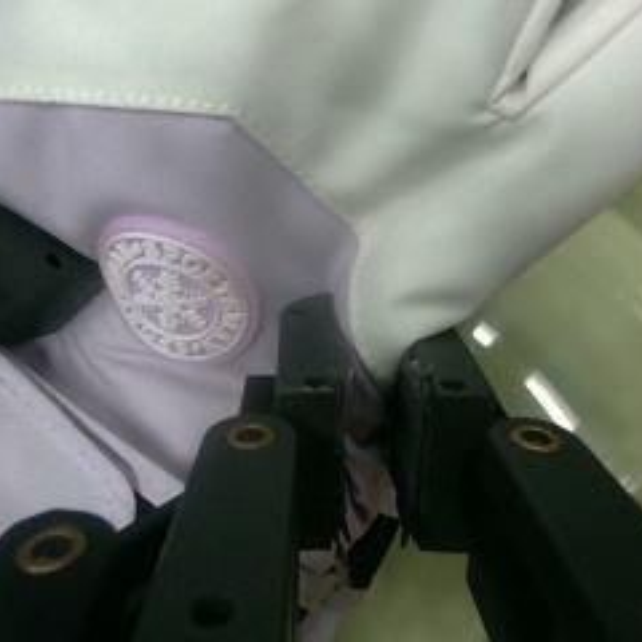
**Question:** Check this for me: is the round snowflake badge narrower than 3 inches? Return a boolean.
**Answer:** True

**Question:** Seen from the wrist camera, is moving the round snowflake badge toward the glove a move to the right or to the left?
**Answer:** Right

